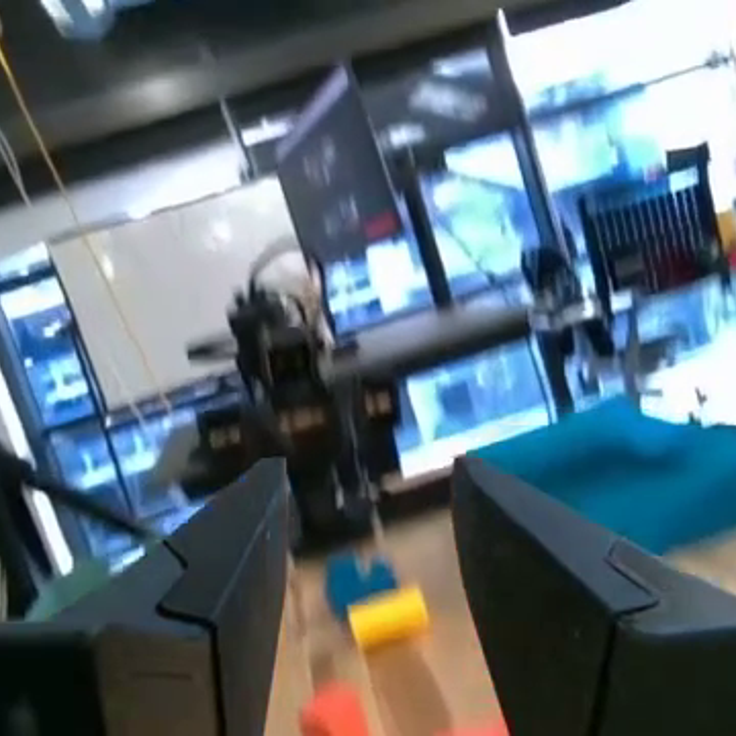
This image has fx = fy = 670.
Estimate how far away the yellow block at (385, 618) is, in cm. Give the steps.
Actual span ≈ 6.1 cm
Endpoints: (353, 629), (424, 605)
Span in the image = √((424 - 353)² + (629 - 605)²) = 75 px
Distance = focal length · actual span / span in the image = 670 · 6.1 / 75 = 54.5 cm
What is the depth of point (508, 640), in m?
0.082
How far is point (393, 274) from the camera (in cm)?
350.2
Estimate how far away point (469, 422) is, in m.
3.418
